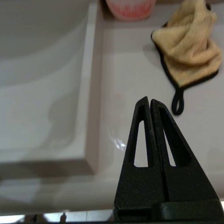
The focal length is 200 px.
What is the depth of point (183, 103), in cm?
32.3
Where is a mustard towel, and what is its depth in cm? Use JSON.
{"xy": [188, 49], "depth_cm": 31.9}
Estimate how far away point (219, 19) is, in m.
0.438
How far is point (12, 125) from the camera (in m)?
0.340
